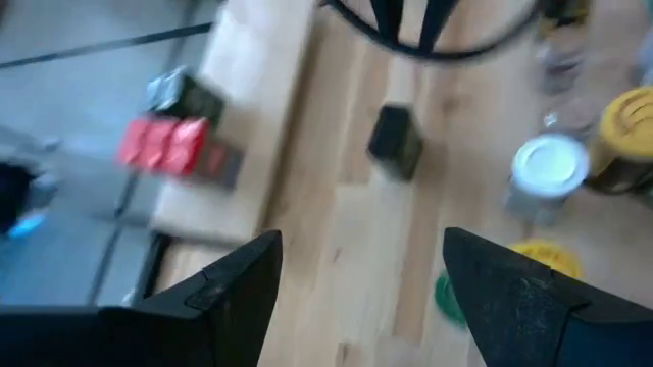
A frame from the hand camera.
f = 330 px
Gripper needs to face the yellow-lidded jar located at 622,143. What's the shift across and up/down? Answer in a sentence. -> Move 18.6 cm to the right and 0.8 cm up.
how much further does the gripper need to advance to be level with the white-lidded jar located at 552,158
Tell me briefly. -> 12.7 cm in the pointing direction.
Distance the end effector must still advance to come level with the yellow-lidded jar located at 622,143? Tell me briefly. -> Something like 12.0 cm.
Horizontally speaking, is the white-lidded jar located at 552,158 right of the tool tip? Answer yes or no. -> Yes.
